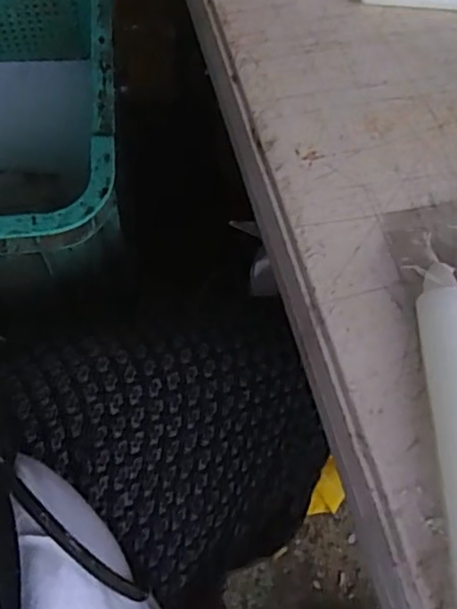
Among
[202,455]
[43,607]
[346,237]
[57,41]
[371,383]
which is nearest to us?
[43,607]

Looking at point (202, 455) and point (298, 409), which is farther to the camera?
point (298, 409)

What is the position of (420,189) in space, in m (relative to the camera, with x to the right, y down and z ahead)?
(0.097, -0.058, 0.311)

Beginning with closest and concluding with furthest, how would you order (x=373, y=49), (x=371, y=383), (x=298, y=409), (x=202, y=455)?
1. (x=371, y=383)
2. (x=373, y=49)
3. (x=202, y=455)
4. (x=298, y=409)

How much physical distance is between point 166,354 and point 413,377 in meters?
0.199

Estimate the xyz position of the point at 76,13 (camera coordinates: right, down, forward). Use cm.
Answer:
(-22.0, -41.9, 86.5)

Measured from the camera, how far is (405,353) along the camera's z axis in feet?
0.903

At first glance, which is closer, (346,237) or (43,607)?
(43,607)

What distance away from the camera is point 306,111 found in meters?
0.333

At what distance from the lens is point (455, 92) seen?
342mm

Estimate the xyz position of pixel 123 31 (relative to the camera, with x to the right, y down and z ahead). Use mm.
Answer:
(-202, -523, 1153)

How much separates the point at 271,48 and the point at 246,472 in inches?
10.64

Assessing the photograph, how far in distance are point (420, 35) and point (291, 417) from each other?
27.2 centimetres

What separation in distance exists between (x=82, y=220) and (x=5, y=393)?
14.2 cm

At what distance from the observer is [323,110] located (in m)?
0.333

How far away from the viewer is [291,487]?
0.468m

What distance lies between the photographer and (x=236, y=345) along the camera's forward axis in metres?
0.453

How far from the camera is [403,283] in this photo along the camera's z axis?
0.944 ft

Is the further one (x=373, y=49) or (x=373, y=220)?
(x=373, y=49)

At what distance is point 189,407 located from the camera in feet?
1.364

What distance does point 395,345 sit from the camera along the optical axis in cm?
27.7

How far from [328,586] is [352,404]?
0.754 m

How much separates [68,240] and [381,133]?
0.256 m
